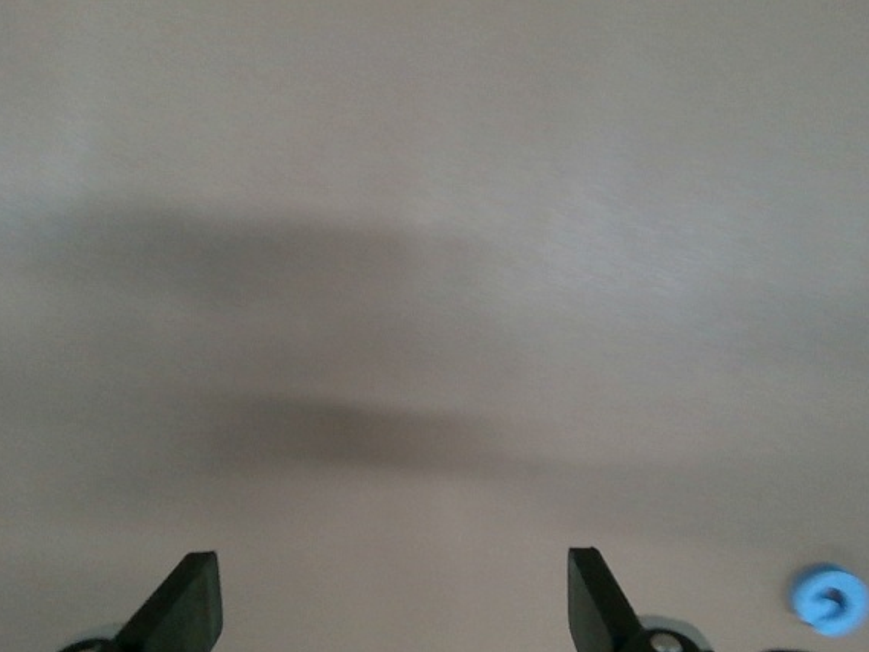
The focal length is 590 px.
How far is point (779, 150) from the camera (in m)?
0.251
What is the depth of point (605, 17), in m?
0.243
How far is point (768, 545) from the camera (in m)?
0.276
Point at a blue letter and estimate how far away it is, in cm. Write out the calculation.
Location: (831, 600)
Endpoints: (797, 574), (862, 623)
Apparent size = sqrt((862 - 797)^2 + (623 - 574)^2) = 81 px
True size: about 3.6 cm
Distance from the camera = focal length * true size / apparent size = 590 * 3.6 / 81 = 26.2 cm
